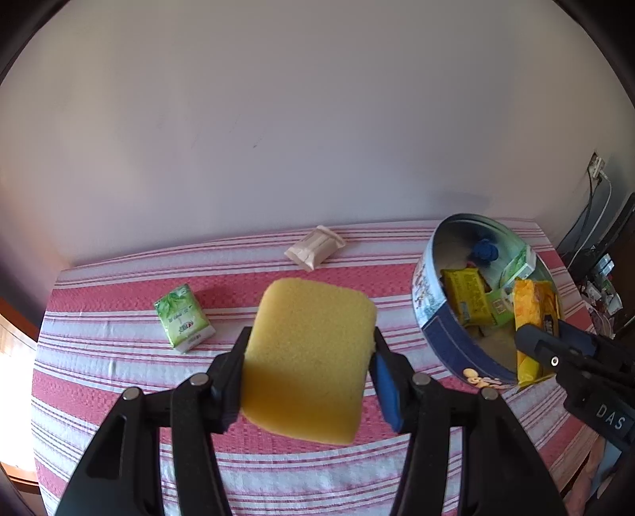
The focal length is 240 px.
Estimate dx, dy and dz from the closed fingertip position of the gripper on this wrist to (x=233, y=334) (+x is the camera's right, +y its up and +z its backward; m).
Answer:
(-0.089, -0.042, -0.126)

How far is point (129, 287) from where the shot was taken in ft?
0.937

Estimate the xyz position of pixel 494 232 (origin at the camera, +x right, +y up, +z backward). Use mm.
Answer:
(286, 52, -301)

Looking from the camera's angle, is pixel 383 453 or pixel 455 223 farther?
pixel 455 223

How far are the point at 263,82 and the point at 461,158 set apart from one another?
300 millimetres

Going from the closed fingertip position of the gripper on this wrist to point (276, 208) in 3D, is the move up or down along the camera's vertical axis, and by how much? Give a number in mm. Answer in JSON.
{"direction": "up", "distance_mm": 117}

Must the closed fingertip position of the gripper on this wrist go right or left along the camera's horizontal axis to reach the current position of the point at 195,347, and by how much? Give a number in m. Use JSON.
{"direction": "left", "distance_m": 0.133}

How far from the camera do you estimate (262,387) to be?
8.1 cm

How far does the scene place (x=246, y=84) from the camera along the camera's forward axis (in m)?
0.206

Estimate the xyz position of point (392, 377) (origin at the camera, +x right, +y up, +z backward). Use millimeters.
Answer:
(29, -40, -77)

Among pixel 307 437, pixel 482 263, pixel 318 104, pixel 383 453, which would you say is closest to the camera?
pixel 307 437

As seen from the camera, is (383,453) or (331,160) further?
(331,160)

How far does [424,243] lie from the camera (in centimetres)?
34.3

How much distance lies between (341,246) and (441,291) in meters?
0.150

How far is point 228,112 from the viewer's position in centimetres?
22.8

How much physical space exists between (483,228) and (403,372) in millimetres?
340

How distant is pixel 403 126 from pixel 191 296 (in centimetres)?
34.6

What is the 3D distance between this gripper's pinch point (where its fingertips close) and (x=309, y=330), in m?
0.039

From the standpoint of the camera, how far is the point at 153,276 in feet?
0.976

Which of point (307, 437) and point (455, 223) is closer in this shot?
point (307, 437)

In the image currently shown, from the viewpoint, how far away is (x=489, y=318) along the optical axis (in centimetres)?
21.4

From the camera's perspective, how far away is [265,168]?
0.292 m

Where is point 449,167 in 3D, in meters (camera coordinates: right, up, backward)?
(0.209, 0.151, -0.306)

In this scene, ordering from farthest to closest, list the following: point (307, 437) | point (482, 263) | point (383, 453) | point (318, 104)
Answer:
point (482, 263), point (318, 104), point (383, 453), point (307, 437)

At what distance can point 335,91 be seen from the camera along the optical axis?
233mm

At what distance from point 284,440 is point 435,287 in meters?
0.216

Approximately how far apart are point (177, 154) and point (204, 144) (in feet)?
0.130
